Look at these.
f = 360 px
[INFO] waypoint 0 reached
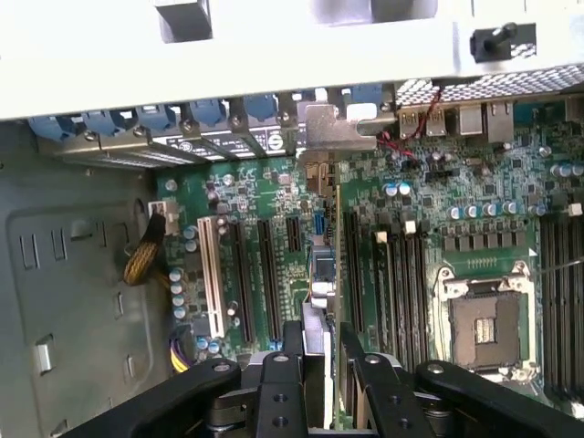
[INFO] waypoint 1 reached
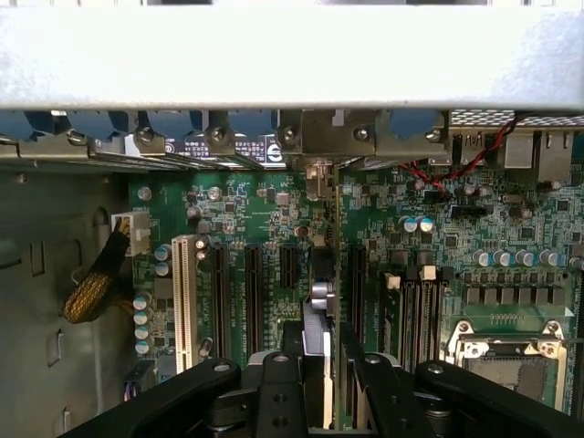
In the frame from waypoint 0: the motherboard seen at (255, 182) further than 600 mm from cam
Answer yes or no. No
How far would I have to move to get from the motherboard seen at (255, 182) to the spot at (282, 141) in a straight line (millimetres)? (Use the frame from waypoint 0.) The distance is about 73 mm.
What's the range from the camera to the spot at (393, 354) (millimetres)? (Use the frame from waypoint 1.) It's roughly 218 mm from the lens.
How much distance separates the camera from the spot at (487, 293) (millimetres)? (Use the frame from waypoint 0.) 262 mm, roughly.
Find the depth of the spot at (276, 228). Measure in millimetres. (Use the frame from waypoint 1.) 215 mm from the camera.
